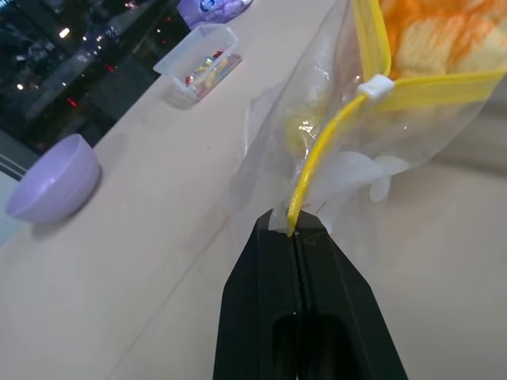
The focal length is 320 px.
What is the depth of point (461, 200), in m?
0.160
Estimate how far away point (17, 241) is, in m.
0.457
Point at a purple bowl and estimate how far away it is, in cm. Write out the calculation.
Pixel: (60, 182)
Edges: (23, 219), (92, 150)
Apparent span = sqrt((92 - 23)**2 + (219 - 150)**2) = 98 px
Actual span ~ 11.5 cm
Depth = focal length * actual span / apparent span = 320 * 11.5 / 98 = 37.6 cm
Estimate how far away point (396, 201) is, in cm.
17.7
